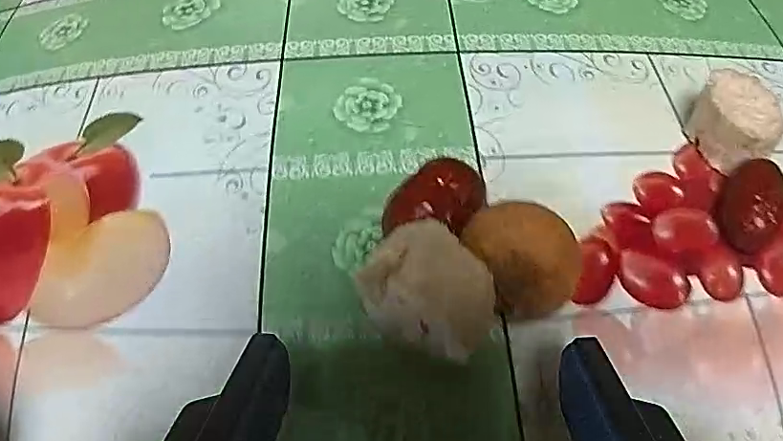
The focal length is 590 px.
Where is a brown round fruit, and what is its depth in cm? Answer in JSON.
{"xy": [523, 257], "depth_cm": 12.3}
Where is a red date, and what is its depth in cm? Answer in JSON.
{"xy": [435, 193], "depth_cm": 13.8}
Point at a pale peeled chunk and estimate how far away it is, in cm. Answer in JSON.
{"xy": [427, 291], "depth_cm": 11.5}
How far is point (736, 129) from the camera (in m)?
0.152
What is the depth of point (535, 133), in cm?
17.1
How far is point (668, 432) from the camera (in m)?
0.085
